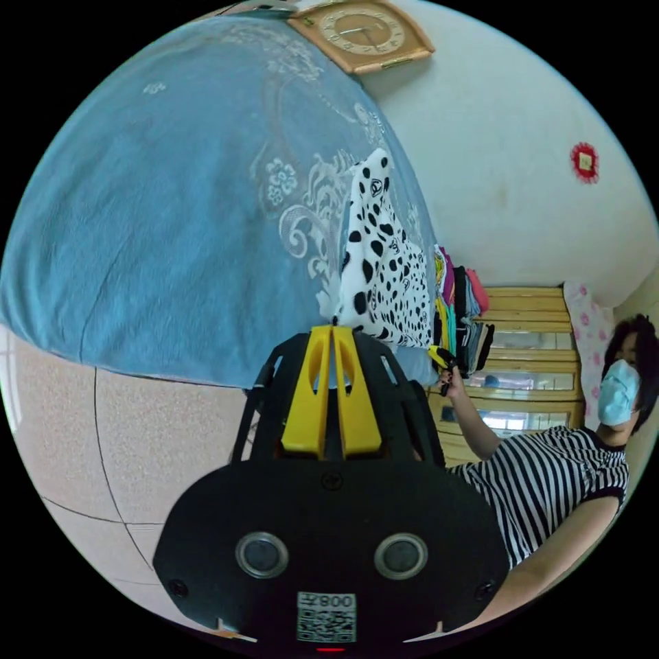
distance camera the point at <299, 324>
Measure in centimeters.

20.3 cm.

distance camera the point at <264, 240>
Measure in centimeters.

16.5 cm.

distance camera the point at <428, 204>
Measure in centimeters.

104.1 cm.

